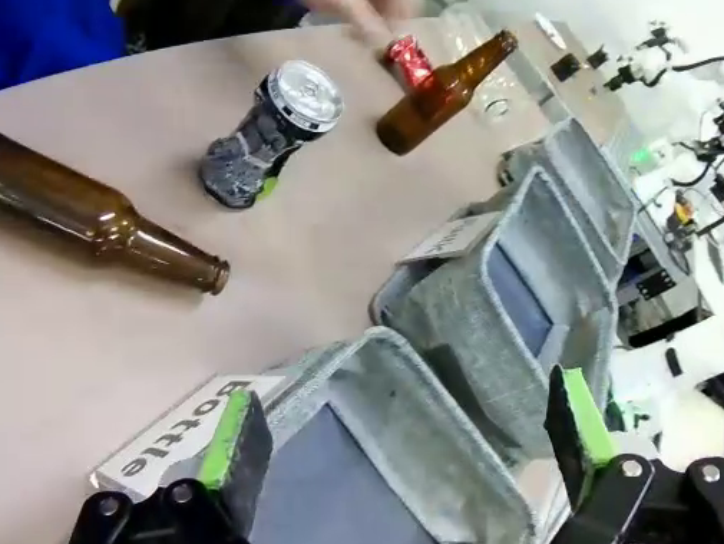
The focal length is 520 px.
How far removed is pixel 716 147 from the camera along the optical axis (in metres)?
0.783

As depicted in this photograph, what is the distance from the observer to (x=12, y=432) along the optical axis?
24.4 cm

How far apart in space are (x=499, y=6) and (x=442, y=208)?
2.909m

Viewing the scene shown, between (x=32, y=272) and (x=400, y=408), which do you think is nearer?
(x=32, y=272)

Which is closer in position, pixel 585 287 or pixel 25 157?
pixel 25 157

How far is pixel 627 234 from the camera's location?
788mm

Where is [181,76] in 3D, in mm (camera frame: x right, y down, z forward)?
(-169, -179, 440)

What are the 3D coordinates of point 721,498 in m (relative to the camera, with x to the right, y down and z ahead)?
(0.067, 0.044, 0.075)

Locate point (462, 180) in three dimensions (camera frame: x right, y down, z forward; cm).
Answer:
(13.3, -12.1, 67.3)

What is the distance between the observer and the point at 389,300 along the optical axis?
18.82 inches

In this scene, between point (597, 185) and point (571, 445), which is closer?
point (571, 445)

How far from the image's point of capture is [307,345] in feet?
1.339

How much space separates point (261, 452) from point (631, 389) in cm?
94.9

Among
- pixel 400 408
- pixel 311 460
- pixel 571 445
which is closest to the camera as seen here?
pixel 571 445

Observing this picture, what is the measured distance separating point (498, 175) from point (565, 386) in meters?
0.664

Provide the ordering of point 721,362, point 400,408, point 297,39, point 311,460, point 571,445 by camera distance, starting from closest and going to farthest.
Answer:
point 571,445 → point 311,460 → point 400,408 → point 297,39 → point 721,362

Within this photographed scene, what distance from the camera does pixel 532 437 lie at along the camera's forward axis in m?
0.427

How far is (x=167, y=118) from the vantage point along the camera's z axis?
1.350 feet

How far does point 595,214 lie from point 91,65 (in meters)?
0.863

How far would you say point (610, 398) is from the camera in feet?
2.935

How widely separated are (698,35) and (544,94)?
5.507ft

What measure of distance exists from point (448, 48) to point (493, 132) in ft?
0.613

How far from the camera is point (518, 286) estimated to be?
63.2 centimetres
